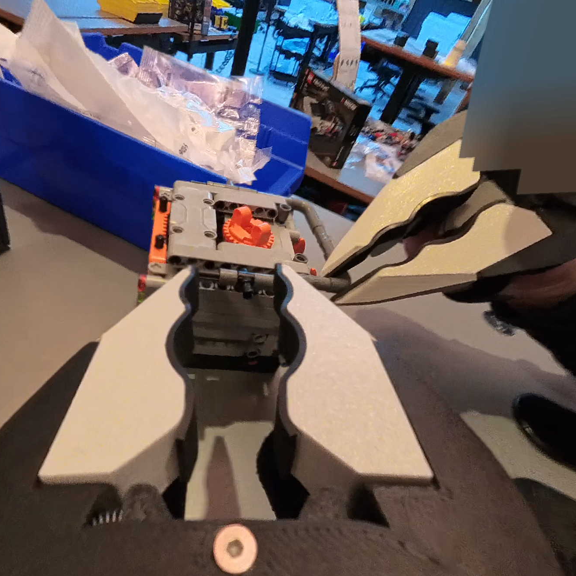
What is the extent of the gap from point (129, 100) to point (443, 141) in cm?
21.9

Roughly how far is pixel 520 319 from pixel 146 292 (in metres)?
0.268

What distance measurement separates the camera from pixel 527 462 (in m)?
0.281

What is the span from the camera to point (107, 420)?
6.6 cm

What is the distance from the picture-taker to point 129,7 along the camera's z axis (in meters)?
2.026

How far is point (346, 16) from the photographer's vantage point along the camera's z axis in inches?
69.08

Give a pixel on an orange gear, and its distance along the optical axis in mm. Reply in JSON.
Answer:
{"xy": [245, 232], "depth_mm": 190}

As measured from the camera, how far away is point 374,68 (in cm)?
515.0

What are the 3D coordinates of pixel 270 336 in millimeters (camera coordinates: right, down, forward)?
(-12, 30, 203)

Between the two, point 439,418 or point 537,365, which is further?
point 537,365

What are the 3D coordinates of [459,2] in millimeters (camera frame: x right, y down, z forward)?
(2224, -3818, 5385)

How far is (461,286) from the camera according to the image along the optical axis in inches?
7.21

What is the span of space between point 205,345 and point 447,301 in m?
0.304

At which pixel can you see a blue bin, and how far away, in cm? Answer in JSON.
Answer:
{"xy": [91, 159], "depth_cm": 25.9}

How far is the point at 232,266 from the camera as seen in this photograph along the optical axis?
16.6 centimetres

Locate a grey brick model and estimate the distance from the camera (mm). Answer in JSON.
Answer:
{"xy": [195, 223], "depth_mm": 176}

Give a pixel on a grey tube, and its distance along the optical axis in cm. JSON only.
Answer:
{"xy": [315, 223], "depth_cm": 21.1}

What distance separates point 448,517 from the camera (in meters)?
0.059

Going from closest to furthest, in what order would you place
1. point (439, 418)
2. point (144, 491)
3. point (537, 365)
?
1. point (144, 491)
2. point (439, 418)
3. point (537, 365)

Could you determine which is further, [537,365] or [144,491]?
[537,365]
